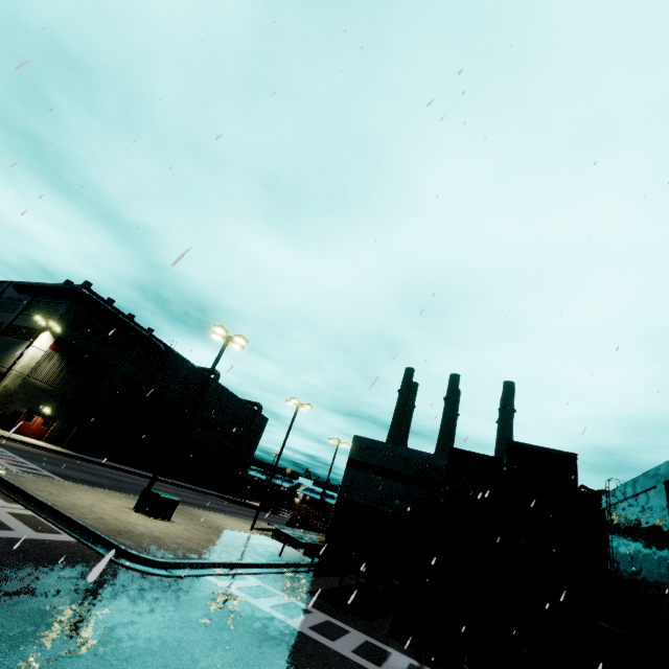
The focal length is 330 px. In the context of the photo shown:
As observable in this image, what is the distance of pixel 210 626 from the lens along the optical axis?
7742 mm

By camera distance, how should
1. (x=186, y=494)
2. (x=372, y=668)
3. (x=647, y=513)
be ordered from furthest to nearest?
1. (x=186, y=494)
2. (x=647, y=513)
3. (x=372, y=668)

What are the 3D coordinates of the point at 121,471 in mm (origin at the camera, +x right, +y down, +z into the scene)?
(-22437, 14498, 35281)

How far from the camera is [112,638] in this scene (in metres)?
5.94

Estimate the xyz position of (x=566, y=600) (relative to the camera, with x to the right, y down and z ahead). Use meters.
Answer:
(9.80, 11.26, 14.16)

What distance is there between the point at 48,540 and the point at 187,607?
456 cm

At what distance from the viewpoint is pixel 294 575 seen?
53.5 ft

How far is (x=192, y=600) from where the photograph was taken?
885cm

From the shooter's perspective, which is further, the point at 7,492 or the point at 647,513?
the point at 647,513

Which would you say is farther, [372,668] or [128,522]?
[128,522]

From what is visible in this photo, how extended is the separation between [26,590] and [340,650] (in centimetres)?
759

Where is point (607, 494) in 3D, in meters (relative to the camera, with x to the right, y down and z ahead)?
(21.43, 12.58, 26.22)

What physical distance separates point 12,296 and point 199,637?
162 ft

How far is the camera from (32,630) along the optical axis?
5.37 m

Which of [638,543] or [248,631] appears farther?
[638,543]

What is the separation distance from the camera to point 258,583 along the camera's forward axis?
12617 millimetres

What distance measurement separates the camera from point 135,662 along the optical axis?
5516 mm

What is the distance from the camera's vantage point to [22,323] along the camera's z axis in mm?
35312

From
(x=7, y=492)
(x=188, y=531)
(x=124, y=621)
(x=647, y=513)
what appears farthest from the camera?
(x=647, y=513)

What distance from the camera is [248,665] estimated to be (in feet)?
21.9

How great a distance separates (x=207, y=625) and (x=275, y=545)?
15.6 metres

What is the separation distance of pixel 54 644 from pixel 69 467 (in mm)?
25024

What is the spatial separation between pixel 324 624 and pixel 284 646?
129 inches
